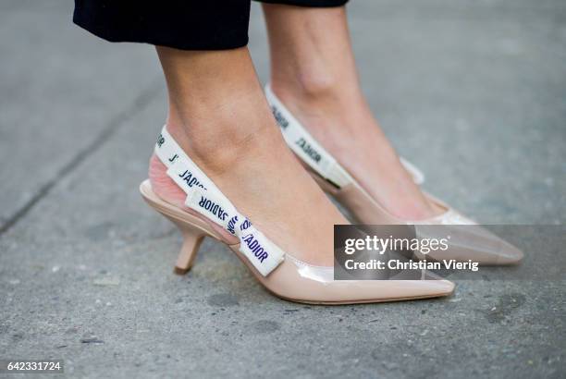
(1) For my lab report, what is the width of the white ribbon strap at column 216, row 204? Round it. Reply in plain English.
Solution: Looks like 2 cm.
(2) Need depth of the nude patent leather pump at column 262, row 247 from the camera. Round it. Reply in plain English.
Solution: Depth: 77 cm.
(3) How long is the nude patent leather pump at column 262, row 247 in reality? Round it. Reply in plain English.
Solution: I'd guess 25 cm.
